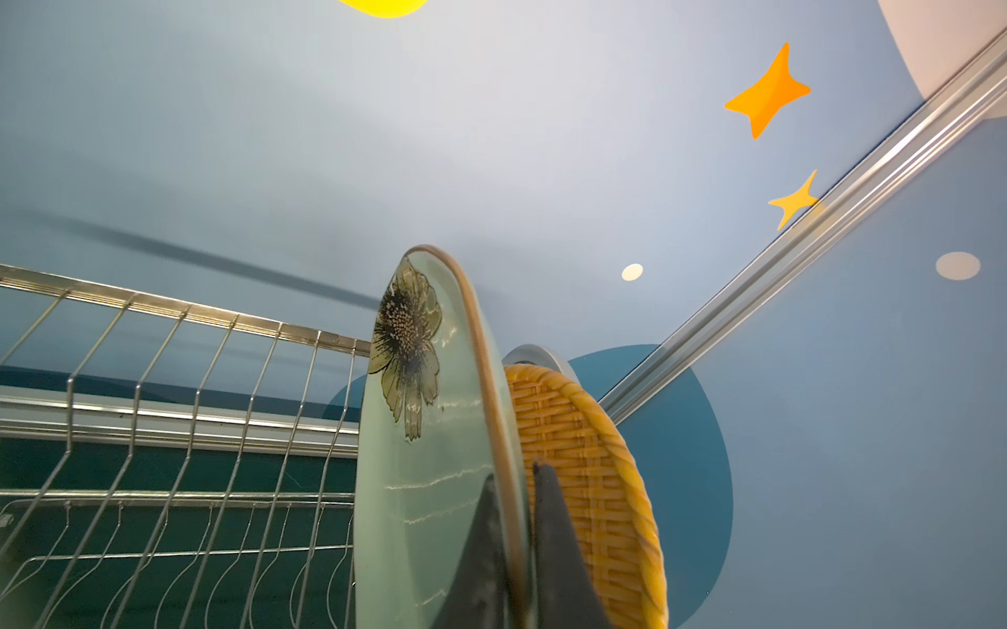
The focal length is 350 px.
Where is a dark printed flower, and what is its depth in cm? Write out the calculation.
Position in the image: (407, 324)
Edge pixels: (401, 417), (409, 262)
Size in pixels = sqrt((409 - 401)^2 + (417 - 262)^2) = 155 px
Actual size: about 7.8 cm
Distance from the camera = focal length * actual size / size in pixels = 350 * 7.8 / 155 = 17.6 cm
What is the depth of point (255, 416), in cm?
40.4
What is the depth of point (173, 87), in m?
0.227
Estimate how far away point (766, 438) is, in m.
0.428
